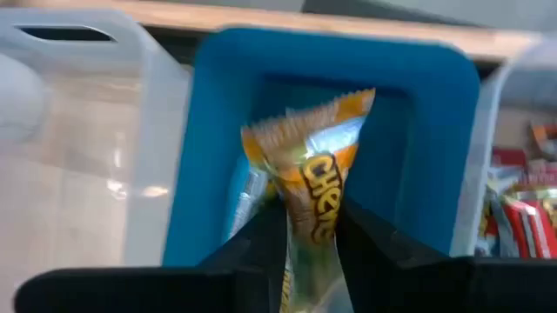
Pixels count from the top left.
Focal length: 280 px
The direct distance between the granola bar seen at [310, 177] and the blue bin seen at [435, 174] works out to 3.2 inches.
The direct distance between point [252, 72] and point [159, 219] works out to 5.0 inches.
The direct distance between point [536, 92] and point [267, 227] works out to 6.2 inches.
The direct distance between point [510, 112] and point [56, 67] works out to 12.6 inches.
